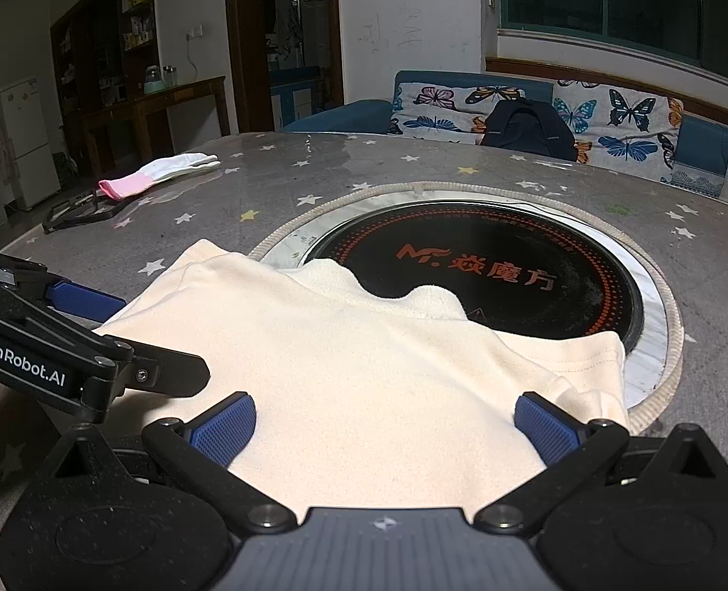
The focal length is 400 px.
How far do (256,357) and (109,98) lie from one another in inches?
165.78

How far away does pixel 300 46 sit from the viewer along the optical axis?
3.326 metres

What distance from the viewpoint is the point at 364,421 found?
14.0cm

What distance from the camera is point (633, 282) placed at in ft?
0.796

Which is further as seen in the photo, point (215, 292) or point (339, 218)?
point (339, 218)

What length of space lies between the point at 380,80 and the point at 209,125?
139.4 cm

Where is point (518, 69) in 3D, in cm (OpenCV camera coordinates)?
(81.6, -122.6, 178.8)

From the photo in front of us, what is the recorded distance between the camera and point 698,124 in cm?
117.5

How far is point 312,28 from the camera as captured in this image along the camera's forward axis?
10.507 ft

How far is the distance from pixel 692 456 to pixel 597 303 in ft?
0.625

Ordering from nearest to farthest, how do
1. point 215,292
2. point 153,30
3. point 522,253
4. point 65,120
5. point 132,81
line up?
point 215,292, point 522,253, point 153,30, point 132,81, point 65,120

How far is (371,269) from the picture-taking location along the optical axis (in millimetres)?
278

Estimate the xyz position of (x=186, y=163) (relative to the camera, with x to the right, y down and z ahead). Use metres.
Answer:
(-0.265, -0.196, 0.529)

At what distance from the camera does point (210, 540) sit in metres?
0.048

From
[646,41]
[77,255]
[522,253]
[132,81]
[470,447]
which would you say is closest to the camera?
[470,447]

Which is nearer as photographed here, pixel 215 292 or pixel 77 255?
pixel 215 292

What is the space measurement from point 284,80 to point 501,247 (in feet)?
10.791

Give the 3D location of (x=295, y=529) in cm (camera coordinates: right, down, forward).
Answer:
(-1.1, 3.6, 5.4)

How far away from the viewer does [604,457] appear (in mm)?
63

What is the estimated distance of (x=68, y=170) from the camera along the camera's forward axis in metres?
3.337

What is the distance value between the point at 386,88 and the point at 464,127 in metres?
0.614

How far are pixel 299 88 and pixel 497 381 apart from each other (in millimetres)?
3565

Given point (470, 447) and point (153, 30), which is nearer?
point (470, 447)
